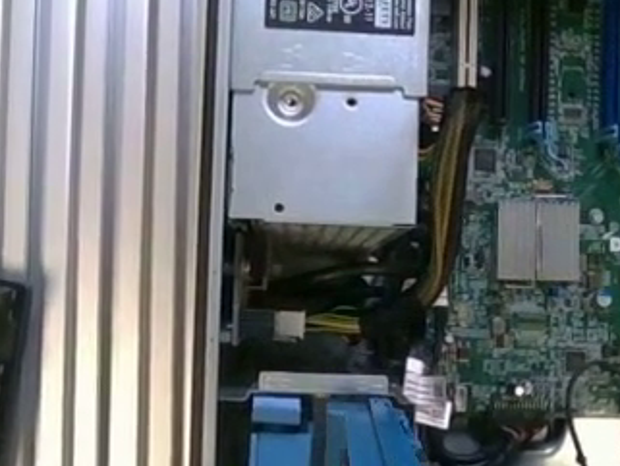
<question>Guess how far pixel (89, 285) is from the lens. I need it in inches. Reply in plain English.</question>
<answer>Relative to the camera, pixel (89, 285) sits at a depth of 16.3 in.</answer>
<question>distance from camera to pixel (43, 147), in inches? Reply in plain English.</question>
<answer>The distance between the lens and pixel (43, 147) is 16.5 in.</answer>
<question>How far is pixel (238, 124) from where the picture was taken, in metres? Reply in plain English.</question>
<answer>The estimated depth of pixel (238, 124) from the camera is 0.253 m.</answer>
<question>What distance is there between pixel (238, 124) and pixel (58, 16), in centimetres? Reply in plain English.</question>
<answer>The distance of pixel (238, 124) from pixel (58, 16) is about 22.2 cm.</answer>
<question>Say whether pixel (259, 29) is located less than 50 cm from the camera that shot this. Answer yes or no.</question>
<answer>yes</answer>
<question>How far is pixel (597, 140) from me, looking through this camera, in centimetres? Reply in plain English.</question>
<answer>Pixel (597, 140) has a depth from the camera of 40.3 cm.</answer>
